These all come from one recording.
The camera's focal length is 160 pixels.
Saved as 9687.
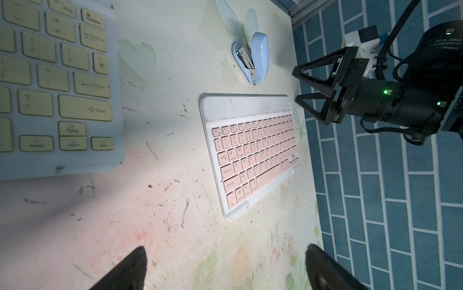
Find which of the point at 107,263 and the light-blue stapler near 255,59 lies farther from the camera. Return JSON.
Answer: {"estimate": "light-blue stapler near 255,59"}
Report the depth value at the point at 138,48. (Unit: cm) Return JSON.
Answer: {"estimate_cm": 14.8}
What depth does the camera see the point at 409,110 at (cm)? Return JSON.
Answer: {"estimate_cm": 22.3}
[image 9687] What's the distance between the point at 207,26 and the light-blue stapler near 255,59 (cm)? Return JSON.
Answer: {"estimate_cm": 7.7}
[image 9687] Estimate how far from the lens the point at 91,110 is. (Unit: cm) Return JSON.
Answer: {"estimate_cm": 12.1}
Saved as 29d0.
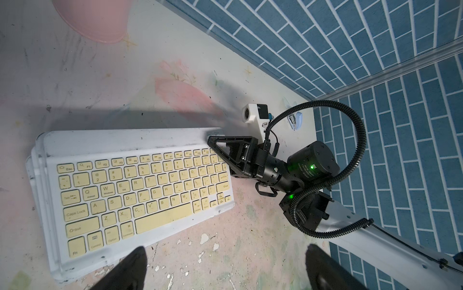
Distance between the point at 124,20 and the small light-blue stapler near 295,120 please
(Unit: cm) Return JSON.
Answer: {"estimate_cm": 54.5}
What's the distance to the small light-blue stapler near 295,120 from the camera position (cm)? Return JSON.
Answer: {"estimate_cm": 59.7}
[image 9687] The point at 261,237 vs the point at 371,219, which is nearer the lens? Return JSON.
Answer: {"estimate": "point at 261,237"}
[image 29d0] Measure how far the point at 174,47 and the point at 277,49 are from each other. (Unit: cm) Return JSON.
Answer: {"estimate_cm": 32.6}
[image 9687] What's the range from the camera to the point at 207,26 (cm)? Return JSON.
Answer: {"estimate_cm": 20.5}
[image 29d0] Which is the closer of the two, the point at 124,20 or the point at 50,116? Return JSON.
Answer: {"estimate": "point at 50,116"}
